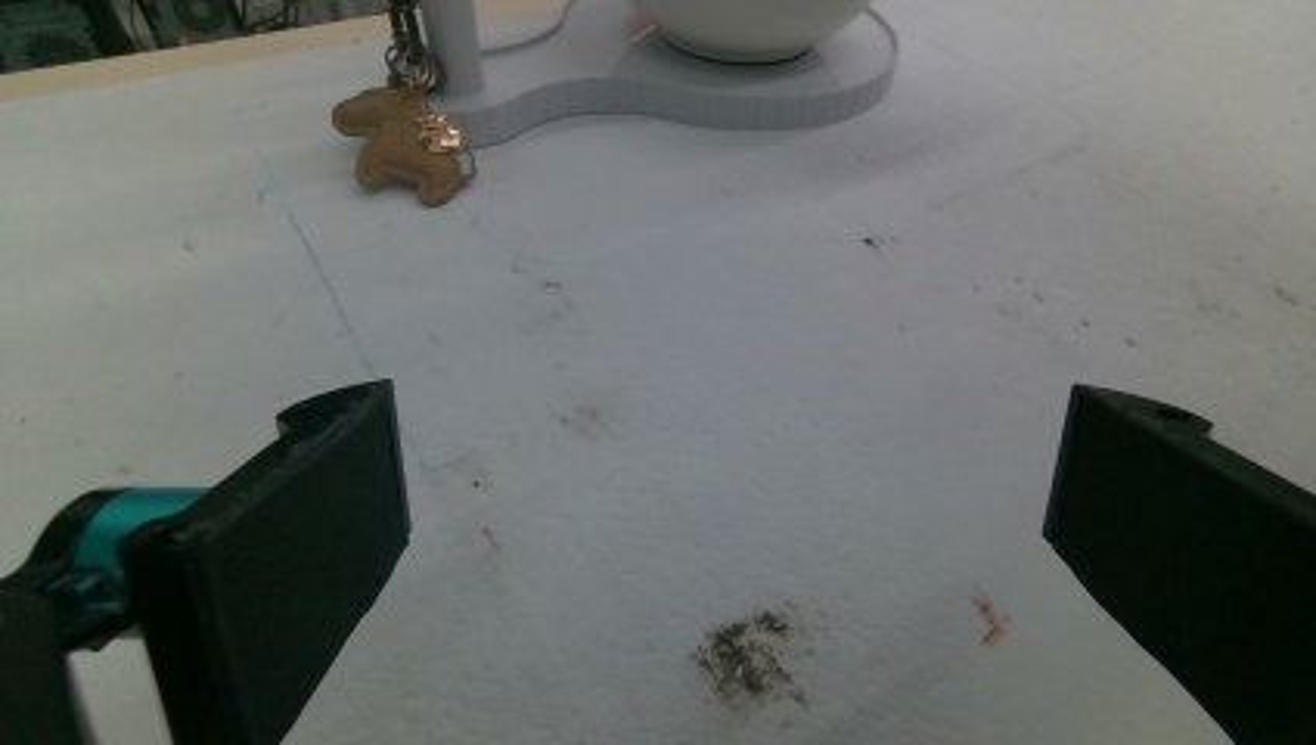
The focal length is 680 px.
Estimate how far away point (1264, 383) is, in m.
0.206
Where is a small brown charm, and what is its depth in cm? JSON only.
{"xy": [414, 153], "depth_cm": 24.4}
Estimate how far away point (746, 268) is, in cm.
22.8
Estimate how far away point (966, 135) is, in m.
0.302
